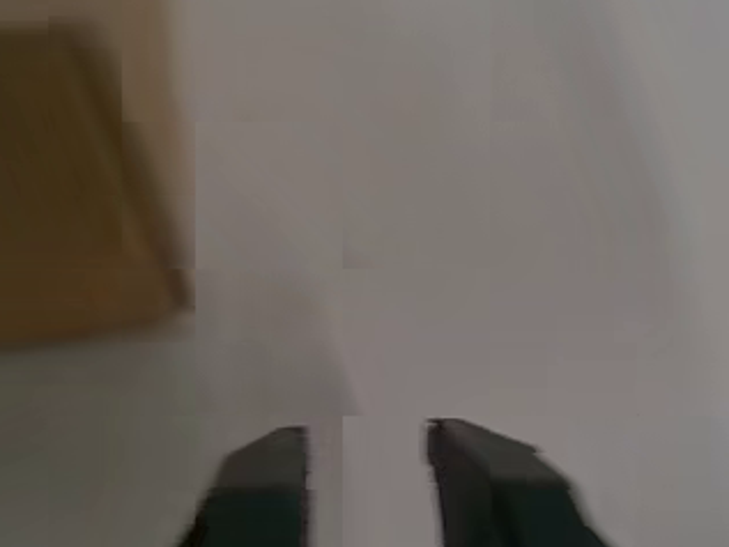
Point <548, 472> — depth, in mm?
77 millimeters
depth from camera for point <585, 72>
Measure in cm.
16.0 centimeters
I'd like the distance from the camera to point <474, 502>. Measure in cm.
7.9 centimeters
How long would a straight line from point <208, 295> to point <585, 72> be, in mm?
76 millimeters
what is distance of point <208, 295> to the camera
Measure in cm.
13.2 centimeters
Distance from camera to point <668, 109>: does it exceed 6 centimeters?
Yep
